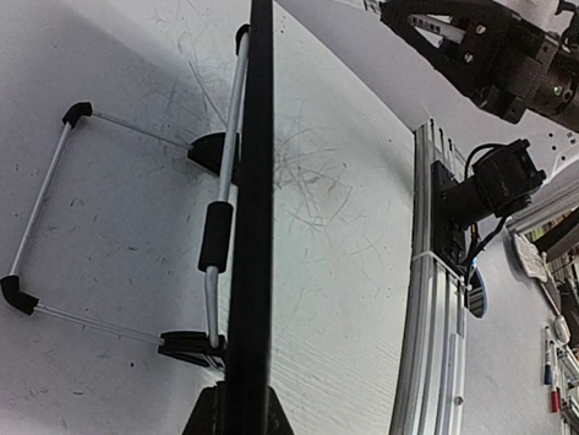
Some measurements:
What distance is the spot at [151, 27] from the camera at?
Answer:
14.5 inches.
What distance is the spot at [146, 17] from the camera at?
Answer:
14.6 inches.
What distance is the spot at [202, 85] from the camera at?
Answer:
15.0 inches.
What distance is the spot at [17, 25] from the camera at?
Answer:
10.4 inches.
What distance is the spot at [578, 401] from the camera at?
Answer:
26.8 inches.
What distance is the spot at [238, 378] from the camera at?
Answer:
2.7 inches.
